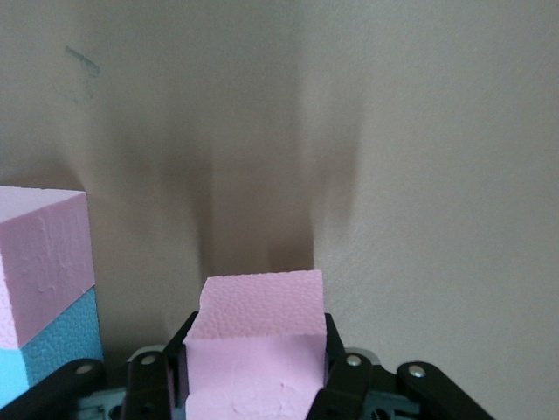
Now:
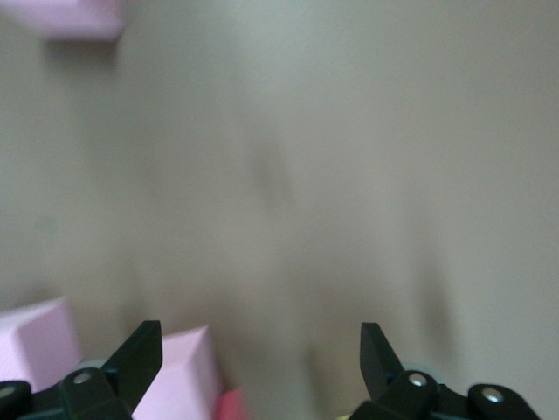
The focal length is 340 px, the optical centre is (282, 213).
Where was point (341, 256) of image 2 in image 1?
[536, 255]
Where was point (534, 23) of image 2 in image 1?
out of view
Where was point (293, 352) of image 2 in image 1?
[402, 362]
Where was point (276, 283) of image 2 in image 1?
[421, 263]
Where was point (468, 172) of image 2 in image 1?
out of view
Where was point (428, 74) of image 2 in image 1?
out of view
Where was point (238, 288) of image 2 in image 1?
[362, 253]
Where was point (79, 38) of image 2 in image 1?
out of view
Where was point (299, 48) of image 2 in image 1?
out of view
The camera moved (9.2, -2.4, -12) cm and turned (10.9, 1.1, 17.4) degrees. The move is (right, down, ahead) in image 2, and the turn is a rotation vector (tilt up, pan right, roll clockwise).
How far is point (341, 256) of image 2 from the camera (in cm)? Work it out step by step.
In image 1: (536, 255)
Lens distortion: small
Corrected for the turn = (536, 255) rotated by (-10.9, -1.1, -17.4) degrees = (542, 242)
Shift in x = 542 - 341 = 201 px
Pixels from centre = 542 - 282 = 260 px
Depth = (focal length · move right - pixels from centre · move ahead) / shift = (340 · 9.2 - 260 · (-12)) / 201 = (3128 - (-3120)) / 201 = 6248 / 201 = 31.1 cm
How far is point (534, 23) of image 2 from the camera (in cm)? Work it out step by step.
In image 1: out of view, so can't triangulate
Estimated depth ≈ 29.7 cm
